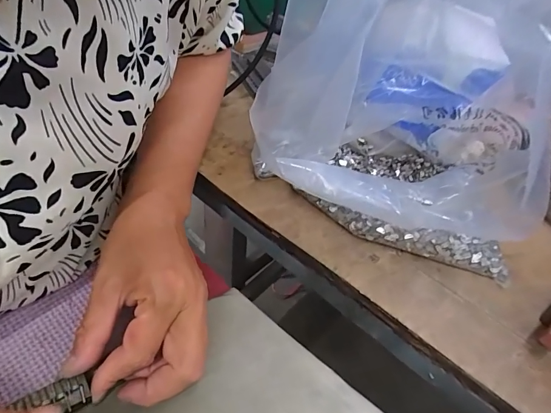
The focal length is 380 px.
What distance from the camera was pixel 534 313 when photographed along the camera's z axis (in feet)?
0.95

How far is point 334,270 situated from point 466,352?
0.316 feet

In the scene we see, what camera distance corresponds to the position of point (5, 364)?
219 mm

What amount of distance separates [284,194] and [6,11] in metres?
0.23

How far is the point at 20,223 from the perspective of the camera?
0.592 ft

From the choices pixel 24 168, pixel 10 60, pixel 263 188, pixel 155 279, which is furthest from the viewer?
pixel 263 188

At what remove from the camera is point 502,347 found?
0.26 metres

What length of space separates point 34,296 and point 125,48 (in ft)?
0.58

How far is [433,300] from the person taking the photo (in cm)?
27.9

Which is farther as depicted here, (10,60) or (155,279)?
(155,279)

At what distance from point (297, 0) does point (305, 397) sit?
0.850 feet

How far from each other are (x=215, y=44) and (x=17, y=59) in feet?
0.62

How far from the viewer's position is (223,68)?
334 mm

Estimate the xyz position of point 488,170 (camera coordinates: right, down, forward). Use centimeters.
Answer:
(17.1, -3.0, 32.0)

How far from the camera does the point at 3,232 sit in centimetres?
17.6

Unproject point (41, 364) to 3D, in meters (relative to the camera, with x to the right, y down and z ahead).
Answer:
(-0.145, 0.098, 0.222)

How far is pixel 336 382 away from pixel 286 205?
139 millimetres

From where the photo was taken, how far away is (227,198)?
0.32 meters

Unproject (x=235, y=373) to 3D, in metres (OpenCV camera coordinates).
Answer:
(-0.026, 0.104, 0.234)

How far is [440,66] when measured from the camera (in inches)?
12.92

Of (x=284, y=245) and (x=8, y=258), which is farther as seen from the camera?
(x=284, y=245)

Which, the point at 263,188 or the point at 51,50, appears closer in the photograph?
the point at 51,50

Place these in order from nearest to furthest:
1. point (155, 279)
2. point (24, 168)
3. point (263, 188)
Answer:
point (24, 168) → point (155, 279) → point (263, 188)
